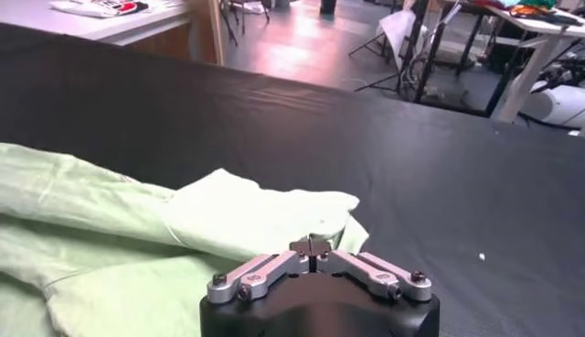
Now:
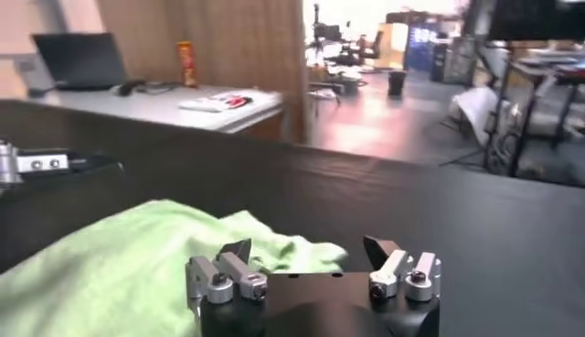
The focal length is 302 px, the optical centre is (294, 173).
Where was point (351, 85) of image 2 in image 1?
[283, 0]
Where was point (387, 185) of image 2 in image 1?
[265, 101]
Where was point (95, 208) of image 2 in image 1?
out of view
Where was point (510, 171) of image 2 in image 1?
[417, 96]
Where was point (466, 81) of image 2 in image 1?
[392, 3]
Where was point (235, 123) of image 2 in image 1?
[125, 33]
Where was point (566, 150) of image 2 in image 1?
[466, 78]
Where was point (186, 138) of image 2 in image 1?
[56, 47]
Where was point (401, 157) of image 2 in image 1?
[325, 81]
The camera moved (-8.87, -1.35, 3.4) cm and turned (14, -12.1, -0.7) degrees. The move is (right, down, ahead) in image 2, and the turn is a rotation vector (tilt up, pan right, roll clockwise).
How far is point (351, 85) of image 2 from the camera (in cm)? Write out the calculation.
Same point in image 1: (283, 0)
Lens distortion: small
Without the rotation = (283, 0) rotated by (-14, 12.1, 0.7) degrees = (347, 86)
Parallax in x = 347 − 351 = -4 px, too small to triangulate
Estimated depth ≈ 537.9 cm
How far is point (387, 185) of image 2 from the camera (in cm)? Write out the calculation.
Same point in image 1: (265, 101)
Lens distortion: small
Without the rotation = (265, 101) rotated by (-14, 12.1, 0.7) degrees = (330, 176)
Parallax in x = 330 − 387 = -57 px
Pixels from centre = 330 − 294 = 36 px
Depth = (focal length × move right − pixels from centre × move ahead) ÷ parallax = (302 × (-8.87) − 36 × 3.4) ÷ (-57) = (-2678.74 − 122.4) ÷ (-57) = -2801.14 ÷ (-57) = 49.1 cm
